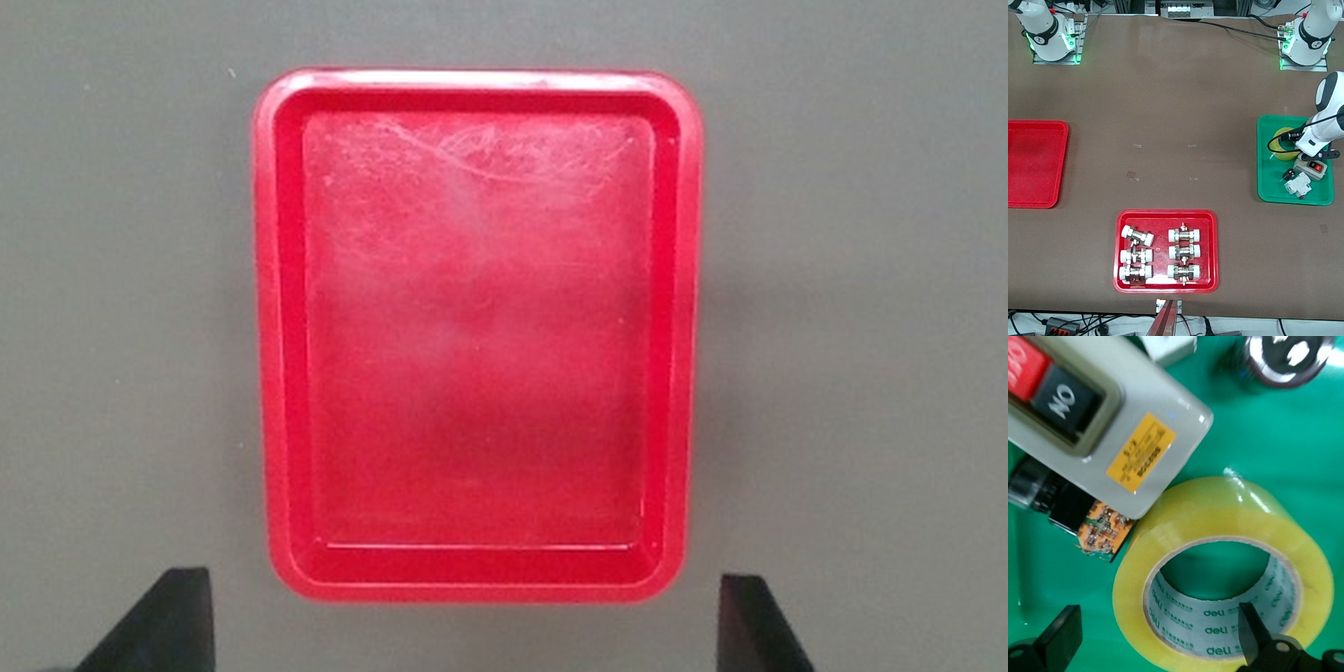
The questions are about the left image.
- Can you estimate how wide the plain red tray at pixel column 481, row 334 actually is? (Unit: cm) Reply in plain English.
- The width of the plain red tray at pixel column 481, row 334 is 26.5 centimetres.
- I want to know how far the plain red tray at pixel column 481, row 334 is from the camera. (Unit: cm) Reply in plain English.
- Along the camera's viewing axis, the plain red tray at pixel column 481, row 334 is 55.2 centimetres out.
